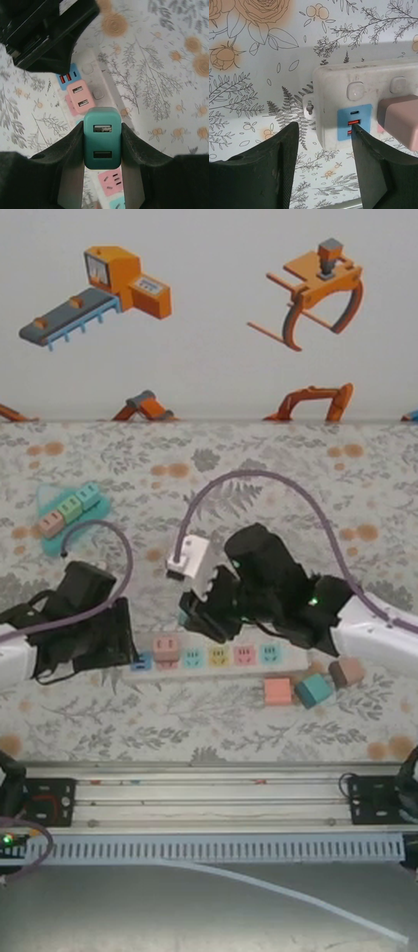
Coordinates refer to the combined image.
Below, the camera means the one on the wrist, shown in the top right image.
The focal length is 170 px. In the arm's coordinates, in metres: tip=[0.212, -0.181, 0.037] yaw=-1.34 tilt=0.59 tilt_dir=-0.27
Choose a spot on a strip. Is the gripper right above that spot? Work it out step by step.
Strip: at (394, 74)
Spot straight below the gripper: (324, 125)
Error right in the picture ≈ 0.062 m
Error up in the picture ≈ 0.043 m
Picture right, in the arm's axes = (cos(yaw), sin(yaw)) = (cos(-1.34), sin(-1.34)) = (0.229, -0.973)
Picture up, in the arm's axes = (-sin(yaw), cos(yaw)) = (0.973, 0.229)
Move = error right * picture right + error up * picture up = 0.062 * (0.229, -0.973) + 0.043 * (0.973, 0.229) = (0.056, -0.050) m
New position = tip + move = (0.212, -0.181) + (0.056, -0.050) = (0.268, -0.231) m
Length of the move = sqrt(0.056^2 + (-0.050)^2) = 0.075 m
Lined up (within 0.02 m)? 0.075 >= 0.02, so no
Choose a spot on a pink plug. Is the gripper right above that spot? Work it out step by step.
Pink plug: at (416, 122)
Spot straight below the gripper: (324, 125)
Error right in the picture ≈ 0.053 m
Error up in the picture ≈ 0.016 m
Picture right, in the arm's axes = (cos(yaw), sin(yaw)) = (cos(-1.34), sin(-1.34)) = (0.229, -0.973)
Picture up, in the arm's axes = (-sin(yaw), cos(yaw)) = (0.973, 0.229)
Move = error right * picture right + error up * picture up = 0.053 * (0.229, -0.973) + 0.016 * (0.973, 0.229) = (0.028, -0.048) m
New position = tip + move = (0.212, -0.181) + (0.028, -0.048) = (0.240, -0.229) m
Length of the move = sqrt(0.028^2 + (-0.048)^2) = 0.056 m
Lined up (within 0.02 m)? 0.056 >= 0.02, so no
